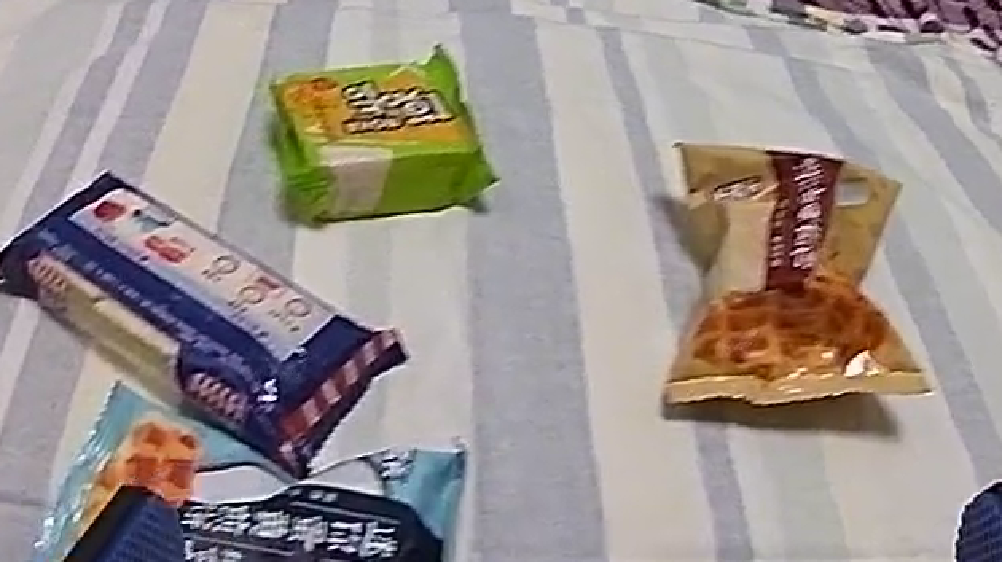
Where, right or left, would the orange-brown pouch be in a top-bottom flipped copy of the picture?
Right.

Looking at this photo, which side of the orange-brown pouch holds the green packet at <383, 137>, right or left?
Left.

Would pushing the green packet at <383, 137> to the left, as seen from the camera, move it toward the dark-blue wrapper?
Yes.

With x growing to the right, is centre_x minus the dark-blue wrapper's x greater than zero?
Yes.

